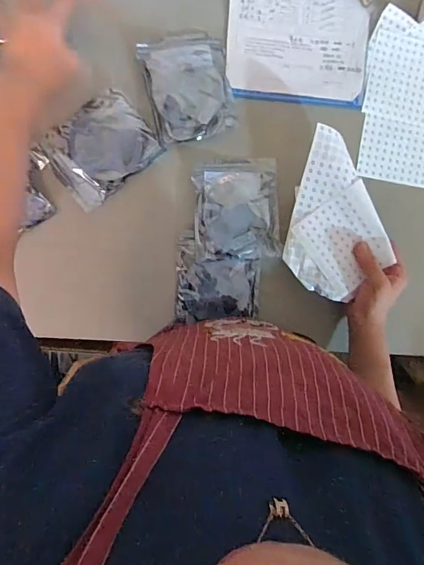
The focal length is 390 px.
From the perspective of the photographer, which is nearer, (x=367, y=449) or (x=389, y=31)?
(x=367, y=449)

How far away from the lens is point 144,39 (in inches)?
22.45

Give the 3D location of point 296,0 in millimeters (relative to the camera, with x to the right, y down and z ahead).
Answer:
(123, -411, 573)

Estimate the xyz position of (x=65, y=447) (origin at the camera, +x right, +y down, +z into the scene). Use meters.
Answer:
(-0.088, 0.100, 0.238)

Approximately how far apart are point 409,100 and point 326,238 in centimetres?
26.8

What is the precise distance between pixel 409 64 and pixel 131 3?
0.426 m

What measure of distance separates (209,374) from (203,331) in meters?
0.109

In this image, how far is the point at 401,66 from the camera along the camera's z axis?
604 millimetres

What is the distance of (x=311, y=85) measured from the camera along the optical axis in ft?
1.924

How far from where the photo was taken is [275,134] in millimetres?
586

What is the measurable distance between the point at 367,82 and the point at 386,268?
11.26 inches

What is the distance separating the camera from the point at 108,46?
0.564m

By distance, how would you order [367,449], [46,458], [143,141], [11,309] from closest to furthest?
[46,458] < [367,449] < [11,309] < [143,141]

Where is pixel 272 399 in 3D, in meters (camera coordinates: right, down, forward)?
(0.046, 0.090, 0.300)

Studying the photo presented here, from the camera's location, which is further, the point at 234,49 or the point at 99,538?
the point at 234,49

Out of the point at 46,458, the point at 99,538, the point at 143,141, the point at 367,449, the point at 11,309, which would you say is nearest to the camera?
the point at 99,538

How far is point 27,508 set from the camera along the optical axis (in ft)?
0.681

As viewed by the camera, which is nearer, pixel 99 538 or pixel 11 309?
pixel 99 538

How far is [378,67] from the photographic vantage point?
23.59 inches

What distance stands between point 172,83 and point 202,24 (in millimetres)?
104

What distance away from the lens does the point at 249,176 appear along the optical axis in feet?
1.908

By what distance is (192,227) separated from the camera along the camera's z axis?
57.9 cm

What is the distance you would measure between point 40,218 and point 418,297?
100.8cm
